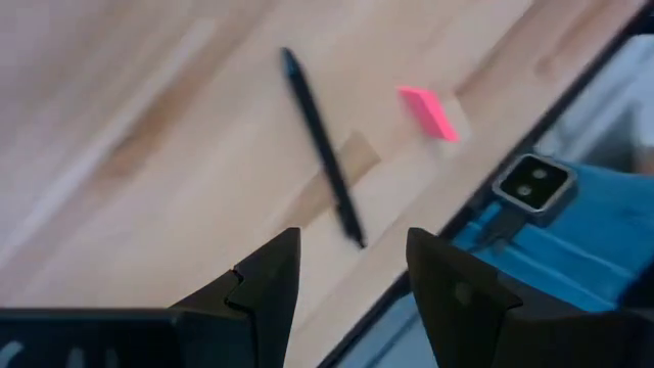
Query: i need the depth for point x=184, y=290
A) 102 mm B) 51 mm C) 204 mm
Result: C)
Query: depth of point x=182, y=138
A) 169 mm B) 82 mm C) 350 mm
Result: A)
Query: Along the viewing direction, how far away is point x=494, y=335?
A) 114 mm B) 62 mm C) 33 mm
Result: B)
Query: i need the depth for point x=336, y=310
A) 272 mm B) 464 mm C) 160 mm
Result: A)
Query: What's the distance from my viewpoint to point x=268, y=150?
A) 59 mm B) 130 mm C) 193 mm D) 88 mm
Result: C)
